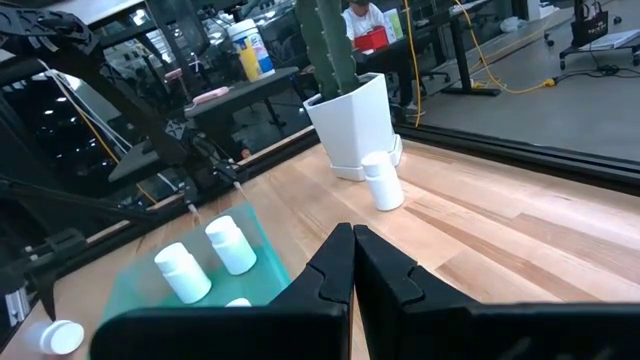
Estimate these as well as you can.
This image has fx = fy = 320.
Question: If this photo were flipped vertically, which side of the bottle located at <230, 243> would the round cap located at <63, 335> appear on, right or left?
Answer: left

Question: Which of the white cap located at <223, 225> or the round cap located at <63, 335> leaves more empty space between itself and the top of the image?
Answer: the round cap

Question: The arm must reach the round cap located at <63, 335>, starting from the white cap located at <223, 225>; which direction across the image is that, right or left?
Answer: left

